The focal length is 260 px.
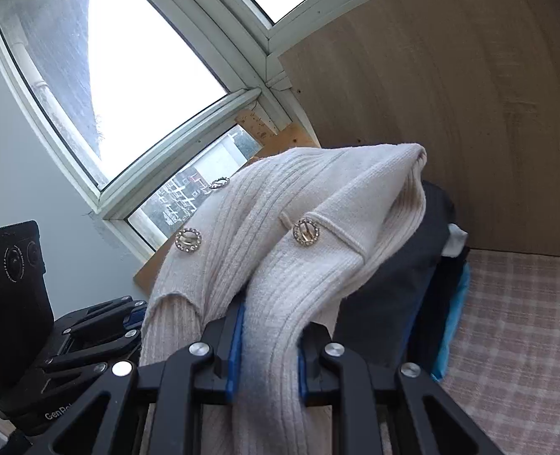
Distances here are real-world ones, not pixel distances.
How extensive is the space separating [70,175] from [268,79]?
43.2 cm

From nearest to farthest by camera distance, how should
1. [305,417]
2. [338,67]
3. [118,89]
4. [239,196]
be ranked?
[305,417], [239,196], [338,67], [118,89]

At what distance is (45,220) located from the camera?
0.29 metres

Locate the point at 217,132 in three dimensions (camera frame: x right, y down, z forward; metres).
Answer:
(-0.123, -0.192, 0.479)

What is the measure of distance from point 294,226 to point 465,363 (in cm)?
30.4

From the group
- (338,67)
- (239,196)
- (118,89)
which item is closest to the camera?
(239,196)

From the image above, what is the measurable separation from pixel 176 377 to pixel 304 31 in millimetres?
492

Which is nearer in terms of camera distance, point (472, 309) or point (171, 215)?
point (472, 309)

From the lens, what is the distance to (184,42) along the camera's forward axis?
1.495ft

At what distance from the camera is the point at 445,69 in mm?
228

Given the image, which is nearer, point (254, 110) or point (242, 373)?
point (242, 373)

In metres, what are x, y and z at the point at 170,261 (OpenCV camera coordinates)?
(-0.052, 0.016, 0.114)

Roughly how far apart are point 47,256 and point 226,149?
399 mm

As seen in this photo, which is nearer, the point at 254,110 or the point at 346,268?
the point at 346,268

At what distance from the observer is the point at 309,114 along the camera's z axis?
44.2 centimetres

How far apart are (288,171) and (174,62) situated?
1.819 ft

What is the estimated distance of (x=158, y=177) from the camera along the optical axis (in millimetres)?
421

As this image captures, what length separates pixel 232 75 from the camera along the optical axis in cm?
48.9

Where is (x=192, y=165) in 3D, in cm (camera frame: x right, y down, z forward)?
(-16.8, -12.2, 46.7)

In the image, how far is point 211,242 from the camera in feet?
0.37

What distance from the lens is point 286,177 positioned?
119 mm

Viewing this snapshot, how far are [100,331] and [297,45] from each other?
47.8 centimetres

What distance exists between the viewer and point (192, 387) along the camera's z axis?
0.202ft
